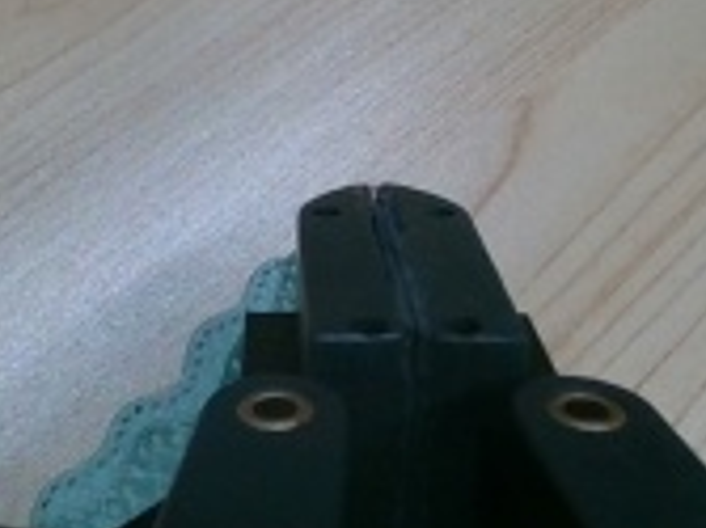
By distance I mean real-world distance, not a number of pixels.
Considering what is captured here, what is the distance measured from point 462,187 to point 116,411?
2.46 inches

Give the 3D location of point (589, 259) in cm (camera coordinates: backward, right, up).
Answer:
(-14.4, 3.6, 0.1)

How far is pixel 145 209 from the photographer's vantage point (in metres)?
0.131

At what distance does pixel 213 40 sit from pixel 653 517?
0.106m

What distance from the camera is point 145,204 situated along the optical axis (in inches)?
5.17

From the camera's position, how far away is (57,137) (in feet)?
0.435

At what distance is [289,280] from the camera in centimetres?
12.6

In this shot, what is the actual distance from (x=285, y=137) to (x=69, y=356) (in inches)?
1.84

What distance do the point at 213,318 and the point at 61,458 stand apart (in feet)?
0.088

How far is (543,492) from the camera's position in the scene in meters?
0.070

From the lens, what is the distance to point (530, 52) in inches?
6.24

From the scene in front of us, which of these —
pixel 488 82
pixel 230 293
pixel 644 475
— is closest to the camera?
pixel 644 475

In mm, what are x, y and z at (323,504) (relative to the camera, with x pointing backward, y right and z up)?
(-64, -2, -16)

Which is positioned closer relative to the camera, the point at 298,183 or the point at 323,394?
the point at 323,394

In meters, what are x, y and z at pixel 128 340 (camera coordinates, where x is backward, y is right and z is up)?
(-0.123, -0.031, -0.010)

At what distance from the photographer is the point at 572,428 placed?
74mm

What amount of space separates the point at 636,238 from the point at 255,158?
61 millimetres

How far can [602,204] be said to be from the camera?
0.149 meters

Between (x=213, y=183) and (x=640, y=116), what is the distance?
74 millimetres

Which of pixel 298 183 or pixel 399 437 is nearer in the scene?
pixel 399 437

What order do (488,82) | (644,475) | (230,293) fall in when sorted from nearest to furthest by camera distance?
(644,475) → (230,293) → (488,82)

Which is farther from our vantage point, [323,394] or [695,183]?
[695,183]

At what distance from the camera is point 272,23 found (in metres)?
0.149
